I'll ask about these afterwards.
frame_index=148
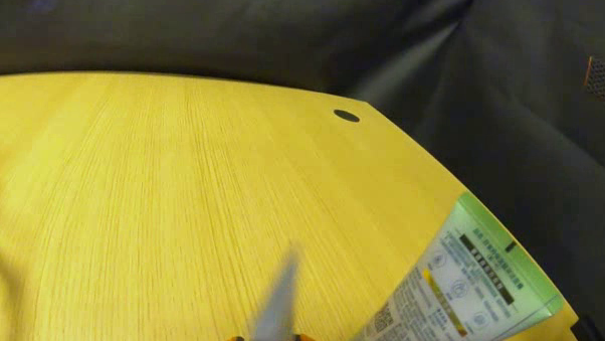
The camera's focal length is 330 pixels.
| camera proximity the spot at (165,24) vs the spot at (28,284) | the spot at (28,284) |
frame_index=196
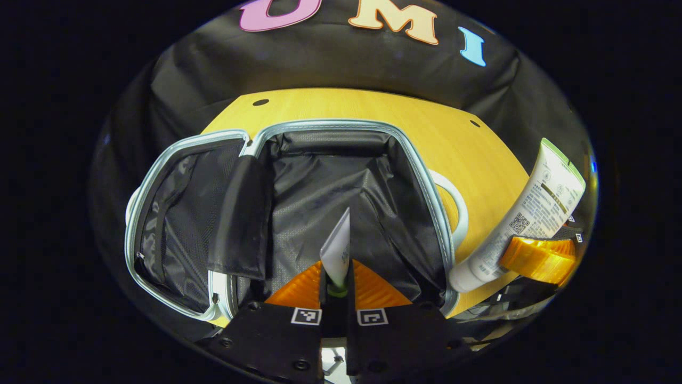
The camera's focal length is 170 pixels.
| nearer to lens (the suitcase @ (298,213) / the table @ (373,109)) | the suitcase |
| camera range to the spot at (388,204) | 9.4 in |
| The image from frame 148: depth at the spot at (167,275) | 8.0 in |
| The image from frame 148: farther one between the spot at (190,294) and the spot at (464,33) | the spot at (464,33) |
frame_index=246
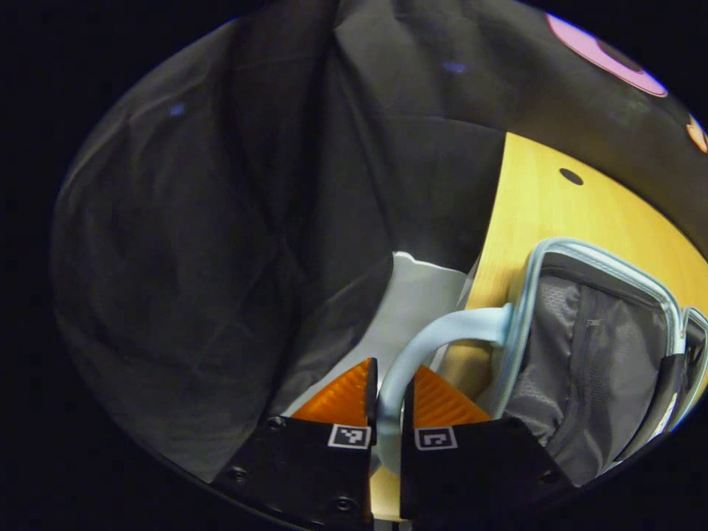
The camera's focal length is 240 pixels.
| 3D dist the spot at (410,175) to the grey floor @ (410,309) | 19.9 in |
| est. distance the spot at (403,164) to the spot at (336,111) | 9.4 in |
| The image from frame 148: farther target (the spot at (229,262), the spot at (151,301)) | the spot at (229,262) |
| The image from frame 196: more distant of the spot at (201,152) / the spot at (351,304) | the spot at (201,152) |
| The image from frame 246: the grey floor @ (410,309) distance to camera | 31.3 in |
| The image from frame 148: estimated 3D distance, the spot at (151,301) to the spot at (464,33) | 37.7 in |
